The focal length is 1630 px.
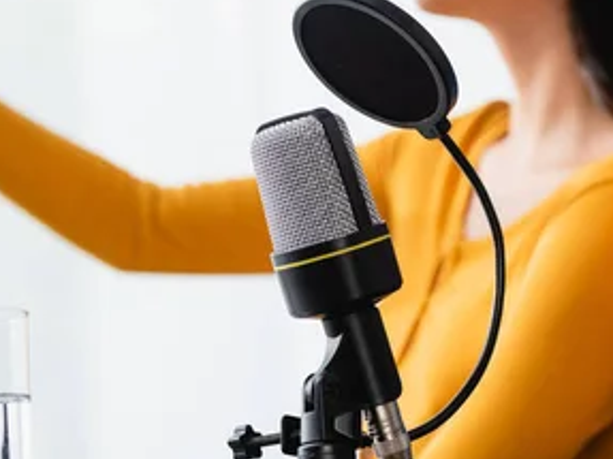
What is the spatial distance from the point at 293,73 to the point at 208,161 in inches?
8.7

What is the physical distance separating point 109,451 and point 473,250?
128cm

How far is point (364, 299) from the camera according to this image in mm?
880

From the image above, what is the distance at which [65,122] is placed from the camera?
2.87 metres

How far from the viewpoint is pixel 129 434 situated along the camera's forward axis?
2.89 m

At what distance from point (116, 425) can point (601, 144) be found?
1.33m

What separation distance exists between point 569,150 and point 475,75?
535mm

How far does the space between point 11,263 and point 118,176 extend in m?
0.86

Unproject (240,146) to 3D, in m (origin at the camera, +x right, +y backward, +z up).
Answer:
(-0.12, -2.88, 0.15)

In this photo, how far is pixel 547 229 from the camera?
169 cm

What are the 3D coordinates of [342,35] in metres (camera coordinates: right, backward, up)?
(0.02, -0.92, 0.11)

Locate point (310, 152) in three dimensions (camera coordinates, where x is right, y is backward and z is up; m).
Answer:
(0.00, -0.89, 0.04)

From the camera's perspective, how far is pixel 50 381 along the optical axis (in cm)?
287

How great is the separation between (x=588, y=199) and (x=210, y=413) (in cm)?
135

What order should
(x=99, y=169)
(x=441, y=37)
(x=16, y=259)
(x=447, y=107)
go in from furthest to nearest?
(x=16, y=259)
(x=441, y=37)
(x=99, y=169)
(x=447, y=107)

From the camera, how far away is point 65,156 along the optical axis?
197 centimetres

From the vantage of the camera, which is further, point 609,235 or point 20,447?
point 609,235

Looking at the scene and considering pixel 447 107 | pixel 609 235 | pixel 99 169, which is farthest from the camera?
pixel 99 169

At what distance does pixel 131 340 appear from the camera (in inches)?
114

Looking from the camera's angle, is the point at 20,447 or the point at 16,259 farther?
the point at 16,259

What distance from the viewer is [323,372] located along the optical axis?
890 millimetres

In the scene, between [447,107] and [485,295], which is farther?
[485,295]

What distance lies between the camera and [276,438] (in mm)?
908
